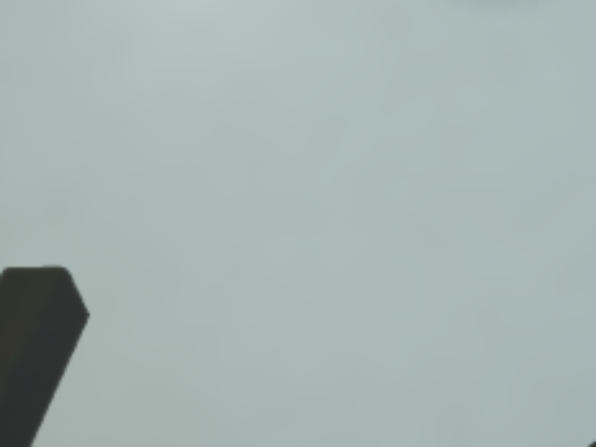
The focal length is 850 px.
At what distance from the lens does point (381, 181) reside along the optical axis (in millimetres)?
419

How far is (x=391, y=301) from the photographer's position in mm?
466

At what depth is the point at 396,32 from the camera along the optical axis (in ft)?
1.220

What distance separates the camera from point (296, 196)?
41.8cm

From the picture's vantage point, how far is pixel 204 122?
0.389m

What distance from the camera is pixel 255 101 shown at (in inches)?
15.19

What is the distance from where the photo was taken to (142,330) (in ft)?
1.494
